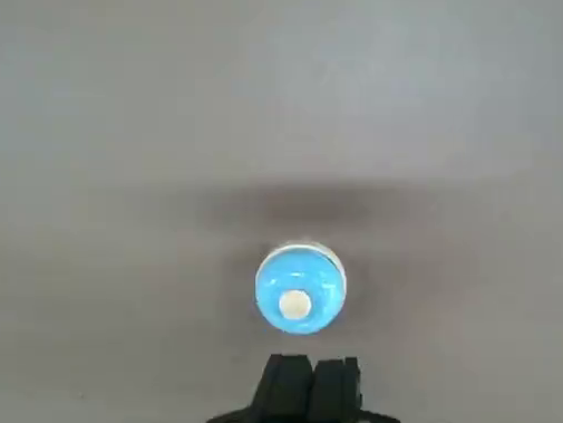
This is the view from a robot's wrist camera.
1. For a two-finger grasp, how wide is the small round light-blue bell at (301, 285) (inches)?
Probably around 2.4 in.
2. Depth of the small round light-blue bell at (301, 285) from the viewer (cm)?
About 27.8 cm from the camera.
